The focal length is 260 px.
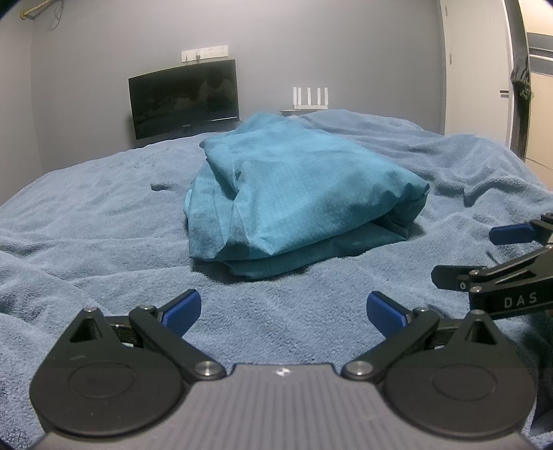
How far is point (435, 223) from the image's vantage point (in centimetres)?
34.0

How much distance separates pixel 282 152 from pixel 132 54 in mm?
1917

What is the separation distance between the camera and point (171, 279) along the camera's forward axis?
252 millimetres

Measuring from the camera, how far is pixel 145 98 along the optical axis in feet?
4.624

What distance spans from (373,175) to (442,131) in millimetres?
2830

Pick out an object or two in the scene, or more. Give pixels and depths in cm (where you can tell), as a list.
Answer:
- white door (474, 69)
- teal garment (294, 194): 28.5 cm
- light blue towel-covered bed (86, 215): 40.0 cm

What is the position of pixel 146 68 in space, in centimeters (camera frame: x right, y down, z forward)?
(-100.5, -125.3, 142.5)

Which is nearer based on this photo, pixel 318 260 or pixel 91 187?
pixel 318 260

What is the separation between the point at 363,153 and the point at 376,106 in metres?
2.081

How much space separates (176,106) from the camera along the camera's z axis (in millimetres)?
1519

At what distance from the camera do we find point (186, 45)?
56.23 inches

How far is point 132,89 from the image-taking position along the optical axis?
1.342 m

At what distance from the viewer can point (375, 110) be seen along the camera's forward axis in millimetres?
1998

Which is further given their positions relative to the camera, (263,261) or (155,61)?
(155,61)

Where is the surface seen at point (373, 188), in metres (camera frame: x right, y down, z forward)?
(0.106, -0.053, 0.275)

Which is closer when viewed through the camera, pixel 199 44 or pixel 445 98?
pixel 199 44

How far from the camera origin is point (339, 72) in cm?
177.5

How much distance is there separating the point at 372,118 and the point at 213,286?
909 millimetres
